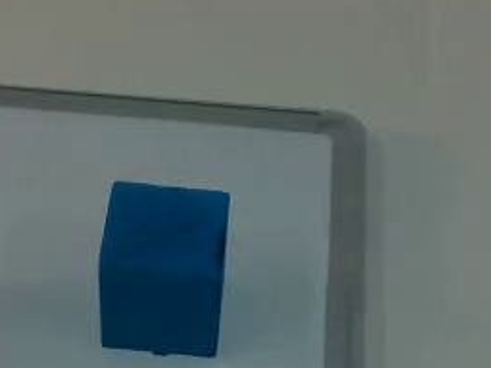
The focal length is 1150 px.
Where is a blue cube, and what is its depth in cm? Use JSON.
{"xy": [163, 268], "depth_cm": 44.2}
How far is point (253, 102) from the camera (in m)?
0.597
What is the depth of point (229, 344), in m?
0.484
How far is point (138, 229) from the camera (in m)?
0.453
